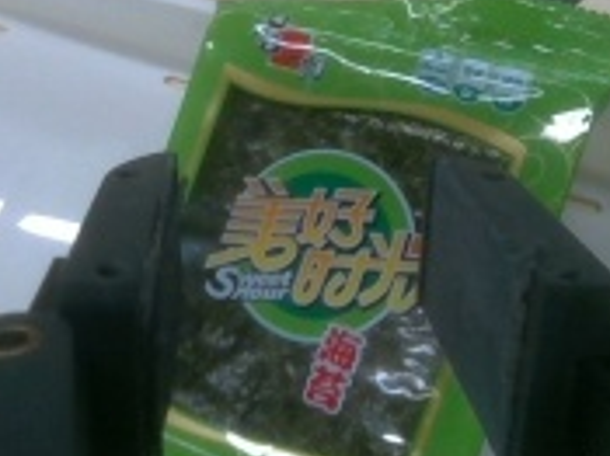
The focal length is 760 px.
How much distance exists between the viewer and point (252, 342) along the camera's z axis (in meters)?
0.20

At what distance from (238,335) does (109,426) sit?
0.422 ft

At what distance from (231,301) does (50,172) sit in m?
0.10

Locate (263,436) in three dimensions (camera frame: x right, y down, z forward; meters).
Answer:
(-0.011, 0.052, 0.196)

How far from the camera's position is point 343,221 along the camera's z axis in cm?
19.9

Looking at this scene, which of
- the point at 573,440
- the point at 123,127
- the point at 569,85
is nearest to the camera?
the point at 573,440

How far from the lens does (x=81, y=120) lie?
0.27m

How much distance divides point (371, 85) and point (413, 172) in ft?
0.08

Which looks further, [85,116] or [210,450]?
[85,116]

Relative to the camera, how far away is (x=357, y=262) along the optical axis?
7.75 inches

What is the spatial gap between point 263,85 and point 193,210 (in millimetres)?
40

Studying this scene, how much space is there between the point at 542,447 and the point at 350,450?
0.373 ft

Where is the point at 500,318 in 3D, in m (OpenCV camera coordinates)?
(0.020, 0.009, 0.083)

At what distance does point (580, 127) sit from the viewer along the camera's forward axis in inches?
7.30

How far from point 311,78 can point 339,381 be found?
0.08 metres

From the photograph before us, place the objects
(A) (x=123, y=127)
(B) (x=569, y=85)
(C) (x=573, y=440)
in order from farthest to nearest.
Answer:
(A) (x=123, y=127) > (B) (x=569, y=85) > (C) (x=573, y=440)

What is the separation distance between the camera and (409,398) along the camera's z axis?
188 millimetres

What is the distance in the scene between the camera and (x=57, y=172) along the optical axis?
0.26 metres

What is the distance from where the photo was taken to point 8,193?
0.27 meters

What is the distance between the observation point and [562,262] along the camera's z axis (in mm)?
78

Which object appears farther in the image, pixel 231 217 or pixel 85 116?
pixel 85 116

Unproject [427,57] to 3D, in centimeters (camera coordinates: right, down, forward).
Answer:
(3.1, -4.4, 19.5)
